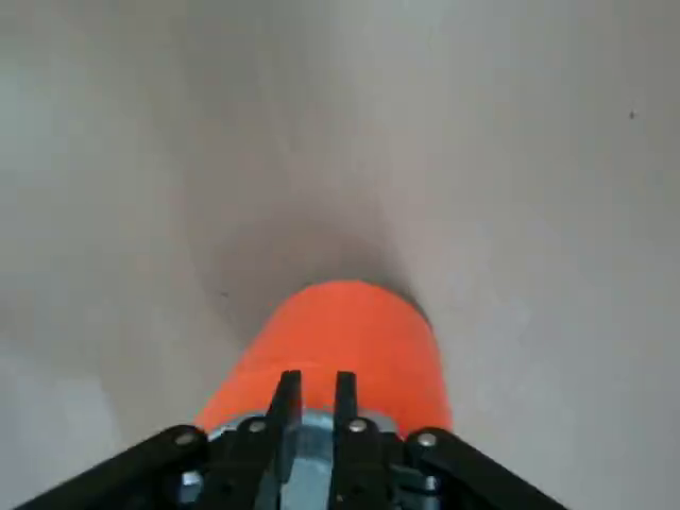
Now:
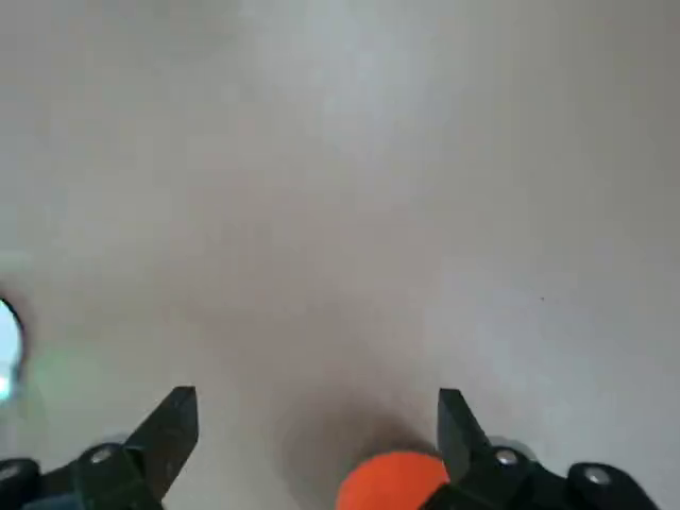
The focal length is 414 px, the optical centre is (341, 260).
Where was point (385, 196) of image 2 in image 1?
out of view
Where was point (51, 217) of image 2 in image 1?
out of view
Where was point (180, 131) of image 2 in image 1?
out of view
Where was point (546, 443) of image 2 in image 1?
[553, 329]
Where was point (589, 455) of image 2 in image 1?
[602, 359]
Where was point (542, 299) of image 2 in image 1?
[625, 117]
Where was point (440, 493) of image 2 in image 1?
on the gripper
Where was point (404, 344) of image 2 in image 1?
[407, 134]
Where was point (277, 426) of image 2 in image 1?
[203, 211]
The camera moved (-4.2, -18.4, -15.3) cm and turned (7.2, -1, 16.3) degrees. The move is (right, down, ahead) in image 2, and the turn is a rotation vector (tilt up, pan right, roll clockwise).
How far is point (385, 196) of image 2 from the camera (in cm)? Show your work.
Match in image 1: out of view, so can't triangulate
Estimated depth ≈ 49.7 cm
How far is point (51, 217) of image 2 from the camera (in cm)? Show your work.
Match in image 1: out of view, so can't triangulate
Estimated depth ≈ 53.3 cm
